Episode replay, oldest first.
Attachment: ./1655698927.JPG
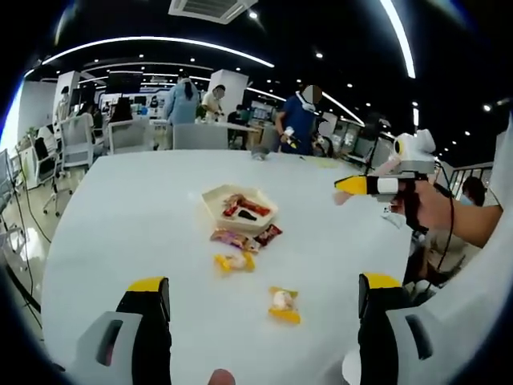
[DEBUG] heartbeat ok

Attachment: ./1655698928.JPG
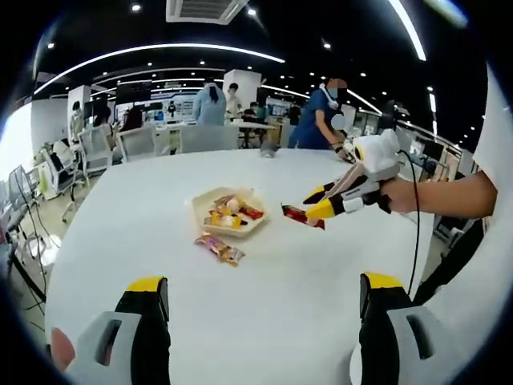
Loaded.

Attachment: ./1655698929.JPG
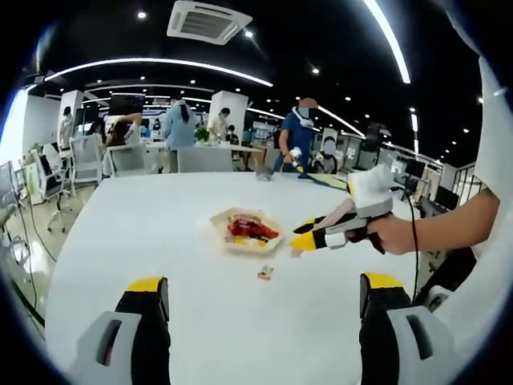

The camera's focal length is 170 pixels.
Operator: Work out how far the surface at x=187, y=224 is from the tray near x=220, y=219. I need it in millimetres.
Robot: around 103 millimeters
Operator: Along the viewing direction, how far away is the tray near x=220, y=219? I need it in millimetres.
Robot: around 488 millimeters
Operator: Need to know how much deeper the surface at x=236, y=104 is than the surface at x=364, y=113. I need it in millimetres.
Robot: around 880 millimeters
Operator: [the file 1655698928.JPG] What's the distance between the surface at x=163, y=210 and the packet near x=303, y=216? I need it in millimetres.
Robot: around 385 millimeters
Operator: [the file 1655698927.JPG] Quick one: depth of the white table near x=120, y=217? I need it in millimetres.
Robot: around 324 millimeters
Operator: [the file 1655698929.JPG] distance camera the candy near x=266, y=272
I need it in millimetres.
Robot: around 337 millimeters
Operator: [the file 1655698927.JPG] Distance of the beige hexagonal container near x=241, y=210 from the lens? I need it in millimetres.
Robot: around 460 millimeters
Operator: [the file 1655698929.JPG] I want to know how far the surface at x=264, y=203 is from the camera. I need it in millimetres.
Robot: around 721 millimeters
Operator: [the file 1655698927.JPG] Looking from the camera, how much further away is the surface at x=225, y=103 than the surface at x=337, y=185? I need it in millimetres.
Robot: around 4718 millimeters
